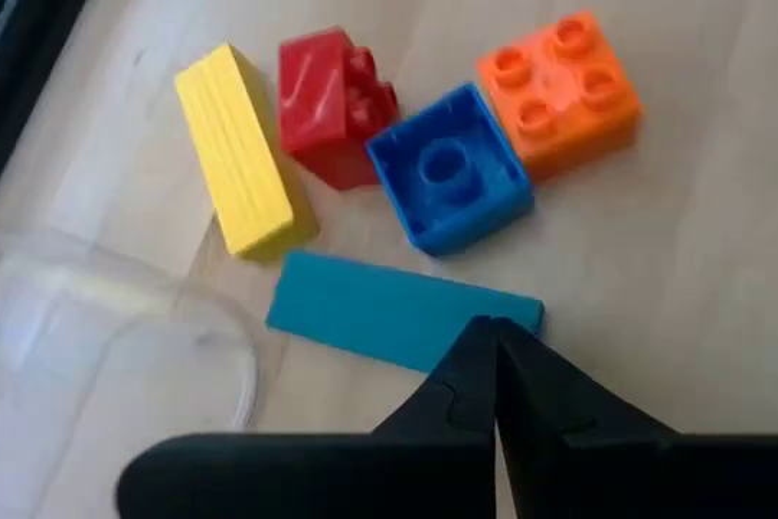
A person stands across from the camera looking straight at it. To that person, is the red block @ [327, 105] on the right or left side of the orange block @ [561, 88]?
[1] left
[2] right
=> 2
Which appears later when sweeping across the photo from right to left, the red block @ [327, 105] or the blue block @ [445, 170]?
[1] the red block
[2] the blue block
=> 1
